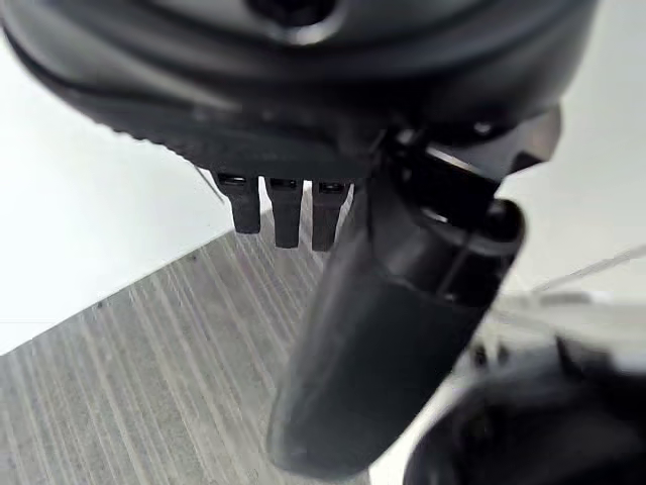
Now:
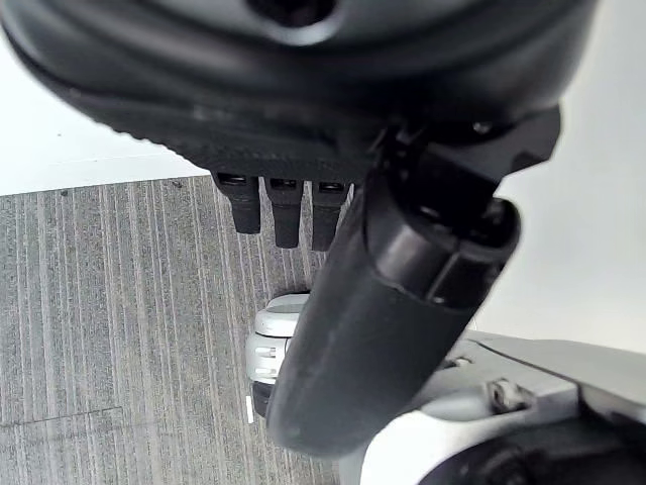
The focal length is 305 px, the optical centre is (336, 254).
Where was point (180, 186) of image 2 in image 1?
[194, 258]
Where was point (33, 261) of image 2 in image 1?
[93, 375]
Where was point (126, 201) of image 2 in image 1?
[154, 290]
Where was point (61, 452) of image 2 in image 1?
out of view
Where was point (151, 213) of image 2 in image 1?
[179, 292]
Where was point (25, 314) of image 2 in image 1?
[101, 428]
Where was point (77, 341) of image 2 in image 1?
[154, 433]
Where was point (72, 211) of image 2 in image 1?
[111, 318]
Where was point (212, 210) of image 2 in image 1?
[230, 269]
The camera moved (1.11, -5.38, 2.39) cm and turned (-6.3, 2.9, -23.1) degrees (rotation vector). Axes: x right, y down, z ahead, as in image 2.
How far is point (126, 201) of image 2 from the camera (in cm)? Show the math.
Same point in image 1: (154, 290)
Lens distortion: small
Corrected for the turn = (154, 290) rotated by (6.3, -2.9, 23.1) degrees = (139, 178)
Parallax in y = 178 - 201 = -23 px
Pixels from centre = 178 - 254 = -76 px
Depth = (focal length * move down - pixels from centre * move ahead) / parallax = (305 * (-5.38) - (-76) * 2.39) / (-23) = (-1640.9 - (-181.64)) / (-23) = -1459.26 / (-23) = 63.4 cm
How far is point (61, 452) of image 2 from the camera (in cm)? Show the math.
Same point in image 1: out of view, so can't triangulate
Estimated depth: about 57.9 cm
